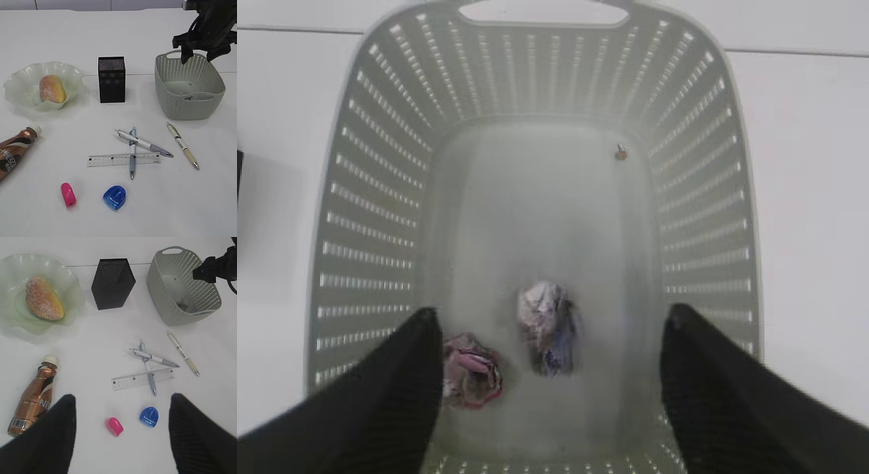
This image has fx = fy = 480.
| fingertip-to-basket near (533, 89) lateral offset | Left by 0.6 cm |
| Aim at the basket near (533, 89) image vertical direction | Up |
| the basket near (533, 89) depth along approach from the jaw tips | 15.5 cm |
